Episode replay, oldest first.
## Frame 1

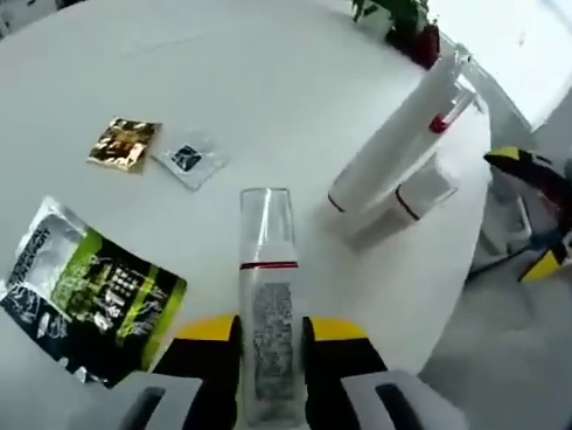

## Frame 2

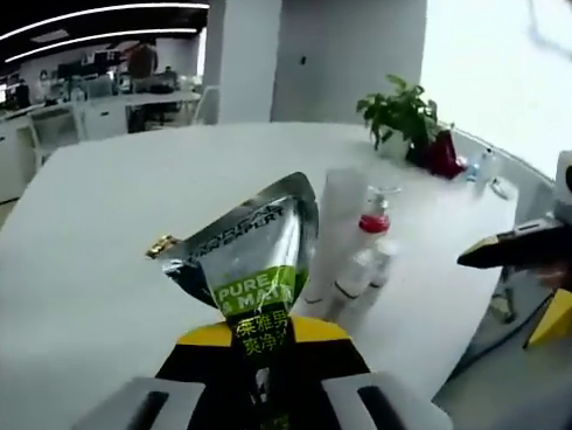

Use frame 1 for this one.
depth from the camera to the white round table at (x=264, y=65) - 0.340 meters
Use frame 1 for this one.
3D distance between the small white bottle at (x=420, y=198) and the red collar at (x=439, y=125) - 0.064 meters
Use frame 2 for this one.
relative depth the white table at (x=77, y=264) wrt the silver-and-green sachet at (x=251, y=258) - 0.156 meters
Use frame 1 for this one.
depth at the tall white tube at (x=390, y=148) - 0.143 meters
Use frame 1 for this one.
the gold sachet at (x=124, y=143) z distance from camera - 0.203 meters
